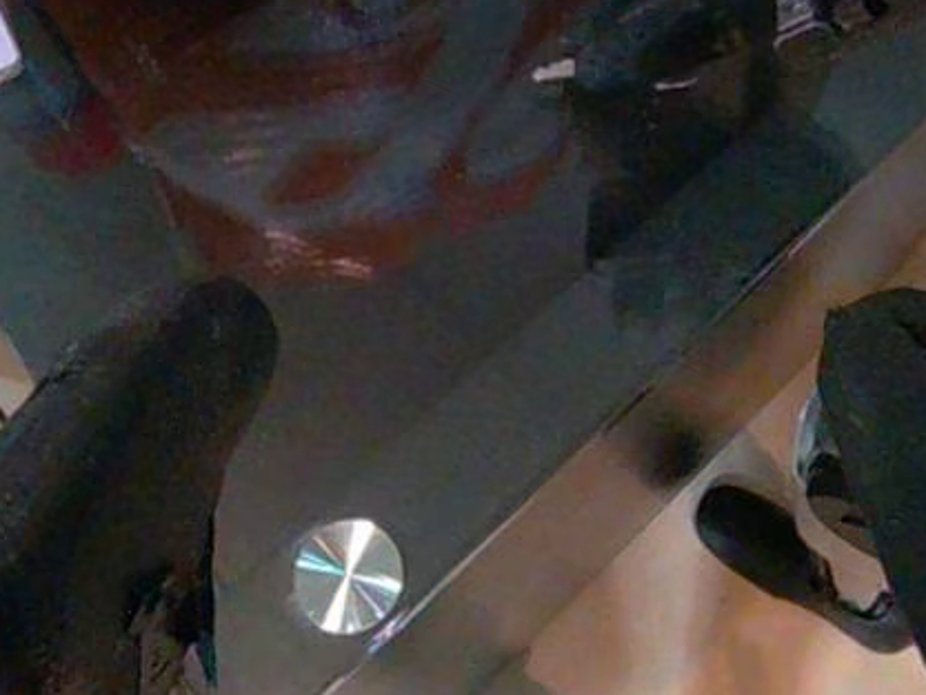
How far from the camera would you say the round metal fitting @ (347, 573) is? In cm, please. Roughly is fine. 21 cm
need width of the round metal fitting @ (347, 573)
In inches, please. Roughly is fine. 1 in
